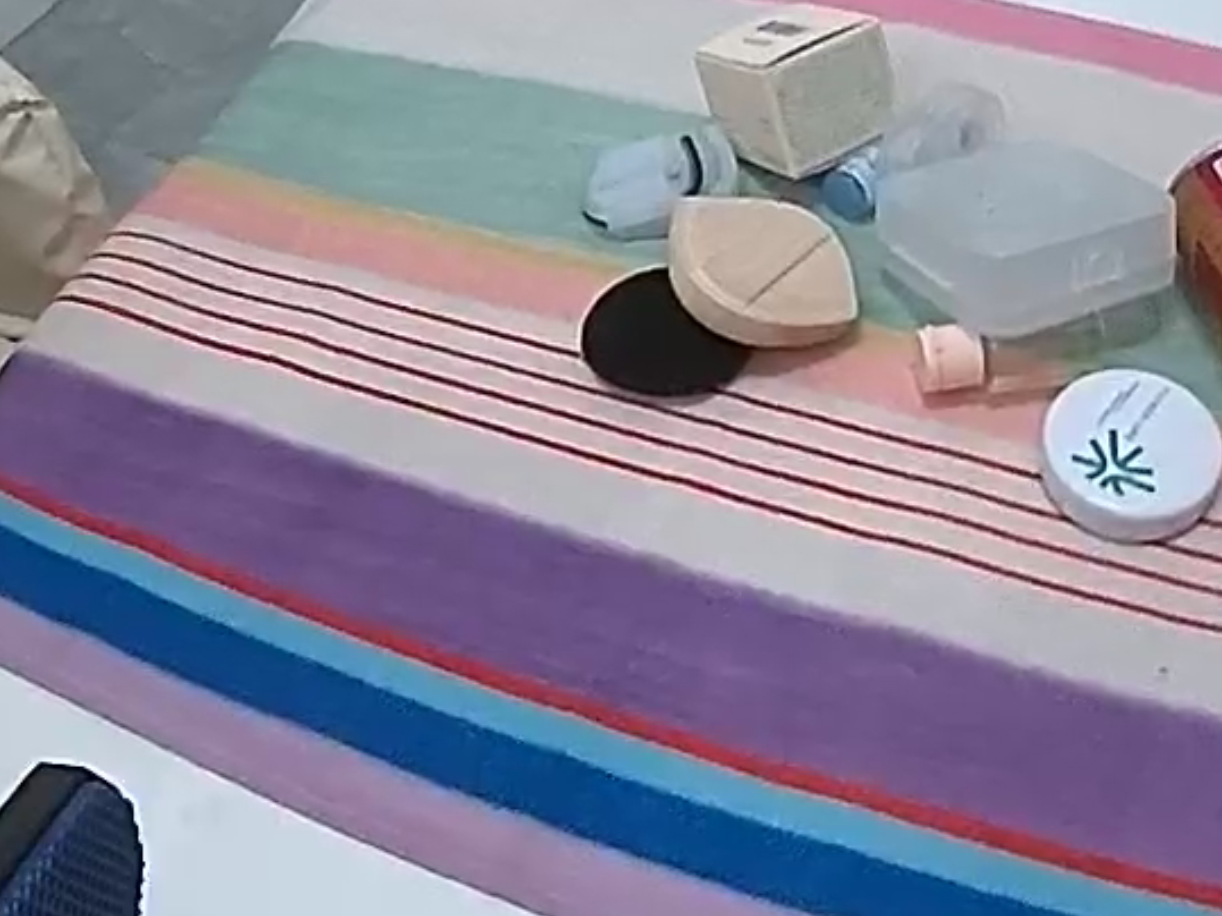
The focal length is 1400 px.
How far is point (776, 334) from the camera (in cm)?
43.6
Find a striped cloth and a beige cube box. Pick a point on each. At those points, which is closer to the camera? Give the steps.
Striped cloth: at (774, 692), depth ≈ 37.7 cm
Beige cube box: at (799, 87), depth ≈ 46.7 cm
Compare the depths: 37.7 < 46.7
Answer: striped cloth
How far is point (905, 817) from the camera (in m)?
0.351
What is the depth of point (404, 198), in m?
0.514
